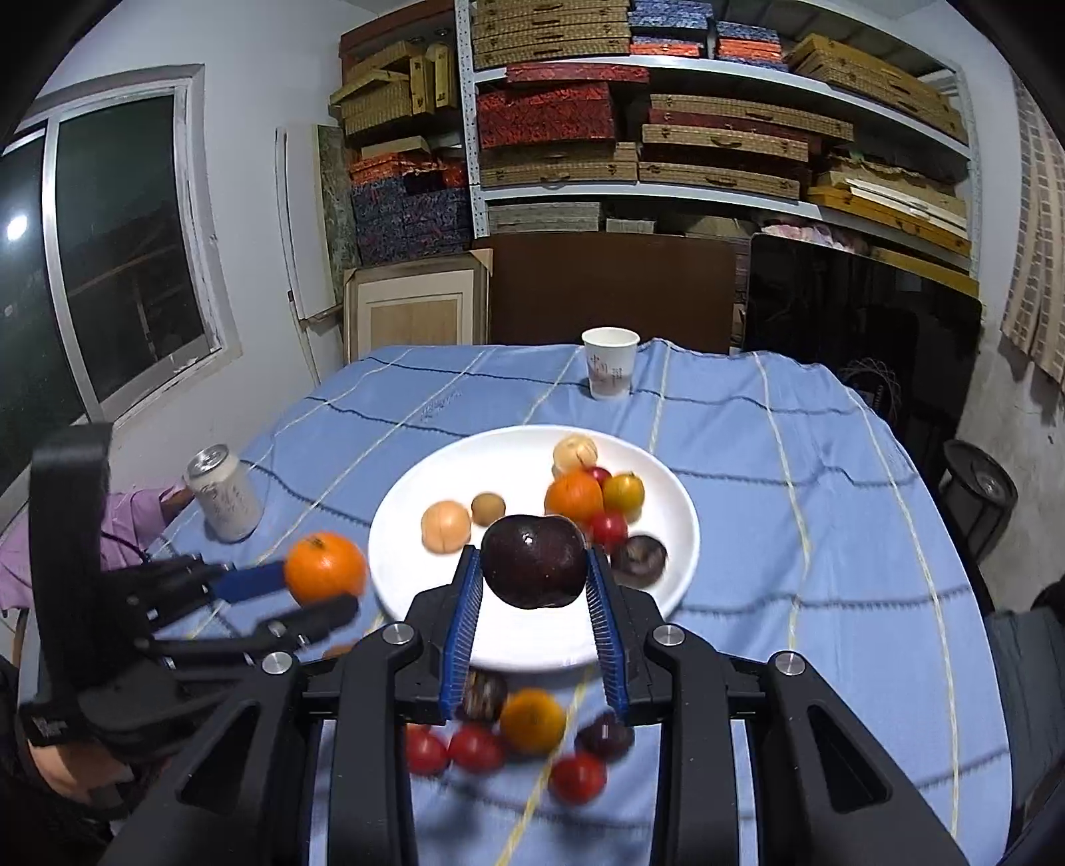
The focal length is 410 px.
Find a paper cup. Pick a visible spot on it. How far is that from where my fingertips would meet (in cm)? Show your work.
Where the fingertips would meet: at (538, 567), depth ≈ 12.9 cm
Paper cup: at (608, 347), depth ≈ 47.9 cm
Ahead = object depth − fingertip depth = 47.9 − 12.9 = 35.0 cm
Right of the fingertips ≈ 8.7 cm
Down from the fingertips ≈ -16.5 cm
Distance = √(ahead² + right² + down²) = √(35.0² + 8.7² + (-16.5)²) = 39.7 cm
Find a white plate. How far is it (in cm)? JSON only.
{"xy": [508, 461], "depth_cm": 40.3}
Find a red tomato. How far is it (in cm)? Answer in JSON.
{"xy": [578, 777], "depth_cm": 16.1}
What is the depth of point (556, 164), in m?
1.083
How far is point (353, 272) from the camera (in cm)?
143.1
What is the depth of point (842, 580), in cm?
25.9
